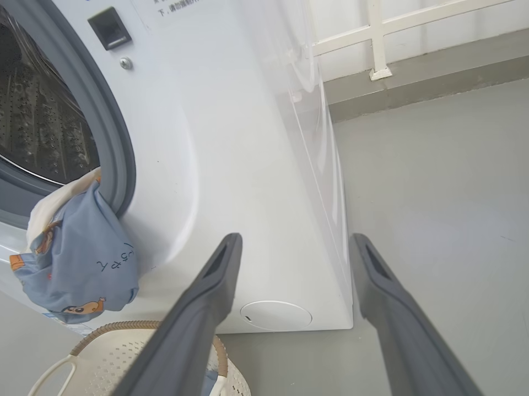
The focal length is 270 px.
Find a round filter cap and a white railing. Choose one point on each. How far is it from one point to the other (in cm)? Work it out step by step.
Round filter cap: pixel (276, 315), depth ≈ 37.9 cm
White railing: pixel (375, 38), depth ≈ 81.1 cm
Offset in the image plane ≈ 71.0 cm
Depth offset = 81.1 - 37.9 = 43.2 cm
Straight-line distance = sqrt(offset in the image plane^2 + depth offset^2) = sqrt(71.0^2 + 43.2^2) = 83.1 cm
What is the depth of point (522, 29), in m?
0.82
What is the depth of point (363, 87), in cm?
85.8
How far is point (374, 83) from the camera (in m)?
0.85
